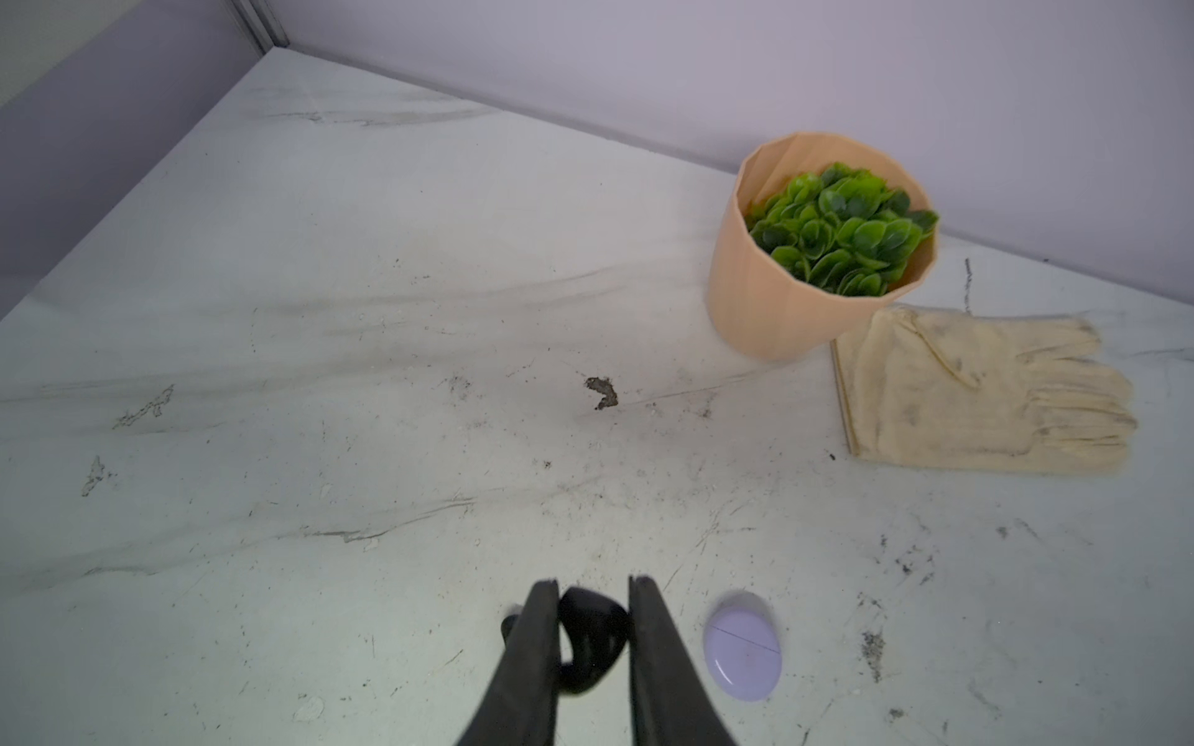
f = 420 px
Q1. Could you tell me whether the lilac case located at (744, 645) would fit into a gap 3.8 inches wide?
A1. yep

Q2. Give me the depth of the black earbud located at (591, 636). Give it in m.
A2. 0.09 metres

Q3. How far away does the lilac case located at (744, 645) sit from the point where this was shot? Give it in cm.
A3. 27 centimetres

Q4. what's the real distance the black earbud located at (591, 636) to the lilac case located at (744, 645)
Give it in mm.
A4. 232 millimetres

